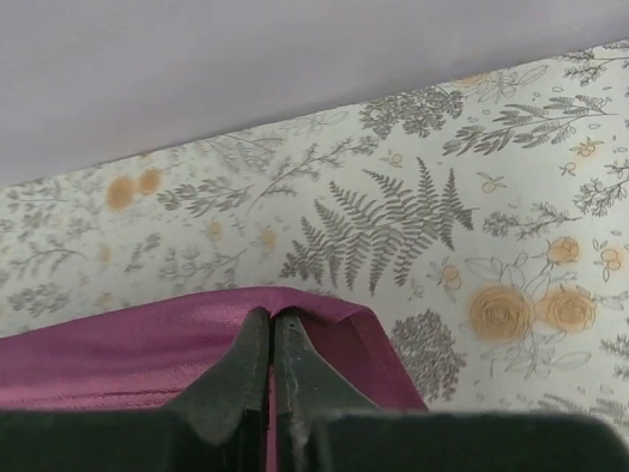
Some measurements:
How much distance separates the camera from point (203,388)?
8.6 cm
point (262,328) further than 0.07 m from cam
yes
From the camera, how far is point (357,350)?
16.9 cm
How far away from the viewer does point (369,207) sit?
41.3 cm
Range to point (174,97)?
43.2 cm
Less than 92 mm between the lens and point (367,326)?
no
